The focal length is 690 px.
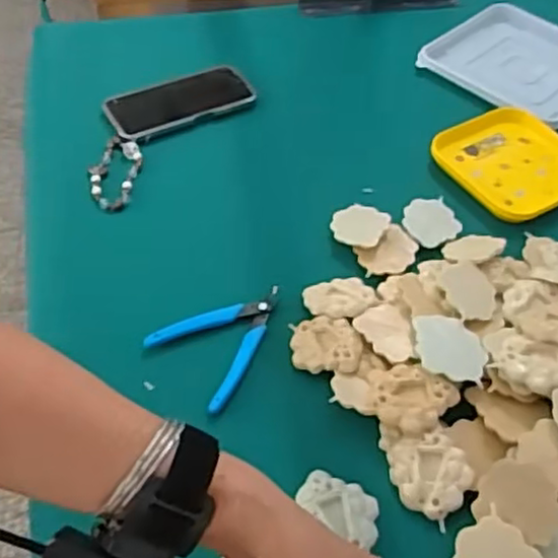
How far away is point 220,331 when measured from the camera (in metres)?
0.611

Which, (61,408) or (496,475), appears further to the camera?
(496,475)

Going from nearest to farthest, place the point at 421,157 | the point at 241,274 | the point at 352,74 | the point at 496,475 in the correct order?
the point at 496,475
the point at 241,274
the point at 421,157
the point at 352,74

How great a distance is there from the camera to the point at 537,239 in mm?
677

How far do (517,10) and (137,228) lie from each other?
0.646 m

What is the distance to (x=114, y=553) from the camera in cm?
34.7

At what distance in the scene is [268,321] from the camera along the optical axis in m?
0.618

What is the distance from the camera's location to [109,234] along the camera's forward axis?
683 millimetres

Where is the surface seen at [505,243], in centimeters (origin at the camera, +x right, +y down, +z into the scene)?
(21.9, -3.4, 66.0)

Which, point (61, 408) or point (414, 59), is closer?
point (61, 408)

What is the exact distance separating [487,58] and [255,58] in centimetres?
30.5

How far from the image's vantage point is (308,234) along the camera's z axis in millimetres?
682

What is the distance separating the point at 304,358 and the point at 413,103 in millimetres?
389

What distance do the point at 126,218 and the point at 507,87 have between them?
0.499 meters

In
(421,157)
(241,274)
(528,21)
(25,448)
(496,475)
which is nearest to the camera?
(25,448)

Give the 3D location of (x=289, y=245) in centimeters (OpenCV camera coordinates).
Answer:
(1.1, -3.4, 67.4)

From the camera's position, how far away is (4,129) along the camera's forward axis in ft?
6.128

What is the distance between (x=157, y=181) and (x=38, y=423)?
0.436 meters

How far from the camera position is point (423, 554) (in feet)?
1.627

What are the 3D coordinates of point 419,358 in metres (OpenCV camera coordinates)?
(0.113, 0.063, 0.560)

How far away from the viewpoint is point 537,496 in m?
0.485

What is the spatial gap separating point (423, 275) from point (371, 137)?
23.0 centimetres

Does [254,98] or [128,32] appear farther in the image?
[128,32]
